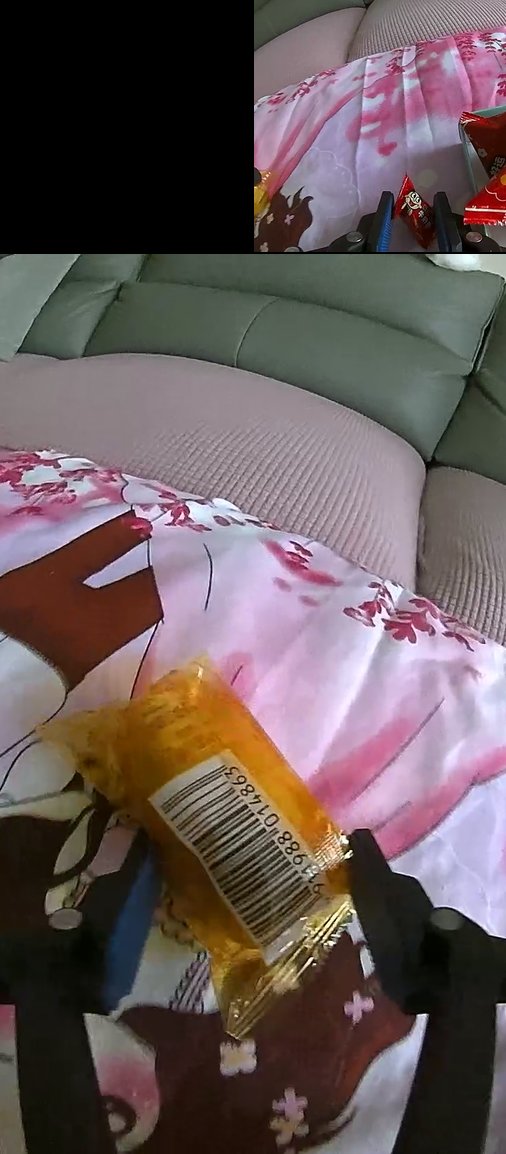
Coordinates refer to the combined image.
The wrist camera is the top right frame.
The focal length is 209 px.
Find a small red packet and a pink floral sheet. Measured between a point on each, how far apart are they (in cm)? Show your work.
Small red packet: at (411, 202), depth ≈ 11.9 cm
Pink floral sheet: at (425, 93), depth ≈ 20.3 cm
Difference in the image plane ≈ 8.5 cm
Depth difference = 20.3 − 11.9 = 8.4 cm
Distance = √(difference in the image plane² + depth difference²) = √(8.5² + 8.4²) = 12.0 cm
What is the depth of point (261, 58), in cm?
54.3
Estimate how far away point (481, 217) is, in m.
0.087
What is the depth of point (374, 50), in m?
0.341
